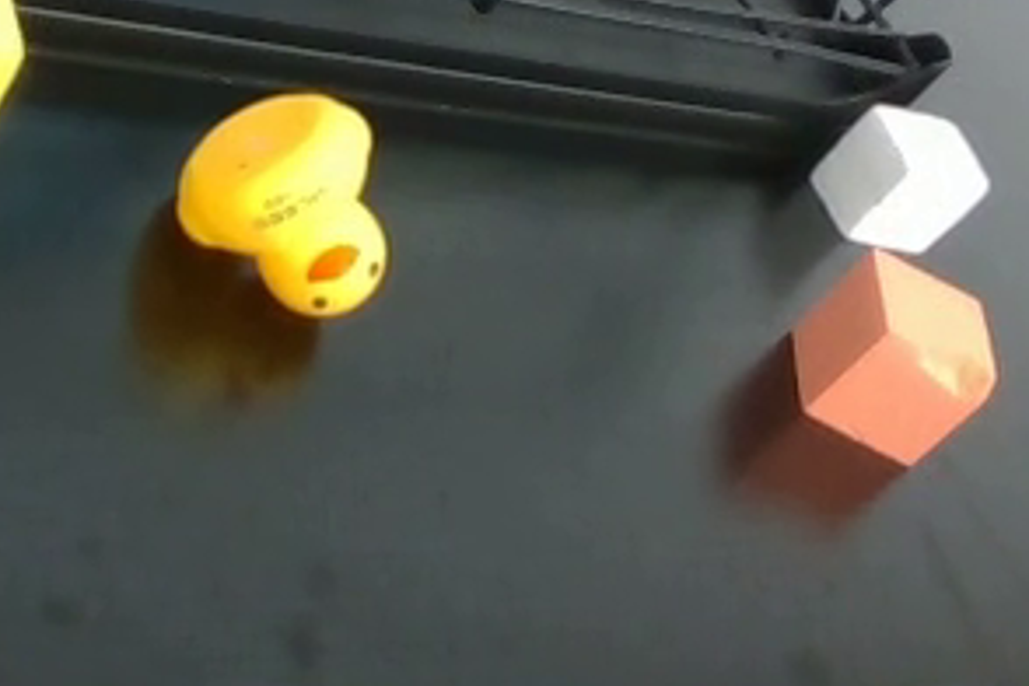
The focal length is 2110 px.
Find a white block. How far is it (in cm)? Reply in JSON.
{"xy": [904, 176], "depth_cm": 64.0}
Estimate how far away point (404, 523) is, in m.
0.465
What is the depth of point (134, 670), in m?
0.399
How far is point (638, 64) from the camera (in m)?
0.631
